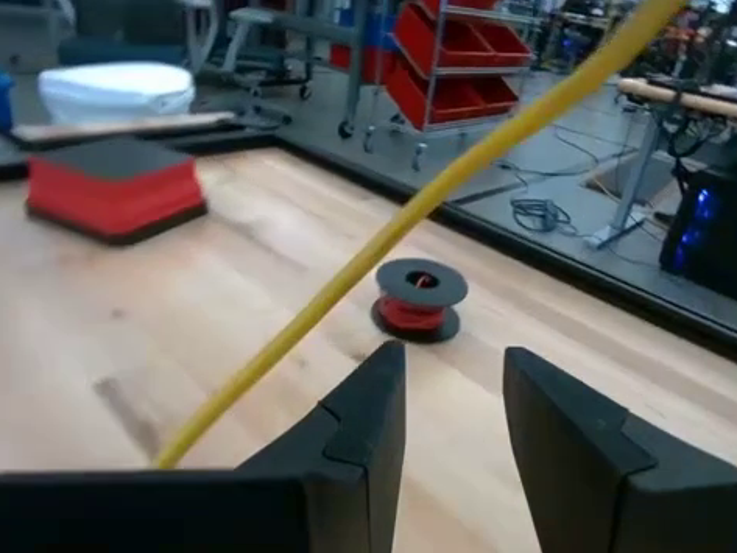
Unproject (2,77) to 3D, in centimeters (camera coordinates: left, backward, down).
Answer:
(110.8, -163.0, -60.7)

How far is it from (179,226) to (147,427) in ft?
0.800

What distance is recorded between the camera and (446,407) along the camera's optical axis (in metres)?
0.303

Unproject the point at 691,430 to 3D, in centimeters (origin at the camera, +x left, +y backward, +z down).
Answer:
(-20.4, -30.2, 9.8)

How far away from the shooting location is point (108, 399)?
28.7 centimetres

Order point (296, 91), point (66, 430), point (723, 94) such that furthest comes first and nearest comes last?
point (296, 91), point (723, 94), point (66, 430)

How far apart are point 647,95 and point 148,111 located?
6.142ft

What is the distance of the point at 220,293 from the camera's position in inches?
15.26

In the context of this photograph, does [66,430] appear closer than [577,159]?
Yes

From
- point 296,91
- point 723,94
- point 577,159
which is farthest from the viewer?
point 296,91

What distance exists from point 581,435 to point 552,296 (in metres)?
0.388

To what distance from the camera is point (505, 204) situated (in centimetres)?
273.1

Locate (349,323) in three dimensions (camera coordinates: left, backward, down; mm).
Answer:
(13, -368, 34)

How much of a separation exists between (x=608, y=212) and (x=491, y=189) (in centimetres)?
68.6

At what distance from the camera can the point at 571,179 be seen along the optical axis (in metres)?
3.278

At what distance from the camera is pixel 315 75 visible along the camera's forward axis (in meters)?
4.229

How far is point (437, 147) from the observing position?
11.595 feet

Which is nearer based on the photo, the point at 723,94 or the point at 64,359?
the point at 64,359

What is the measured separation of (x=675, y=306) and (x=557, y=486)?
0.399 m

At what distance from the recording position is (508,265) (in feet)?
1.553

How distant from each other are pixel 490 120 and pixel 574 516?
371.8cm

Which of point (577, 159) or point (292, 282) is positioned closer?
point (292, 282)

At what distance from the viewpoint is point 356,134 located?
3522mm
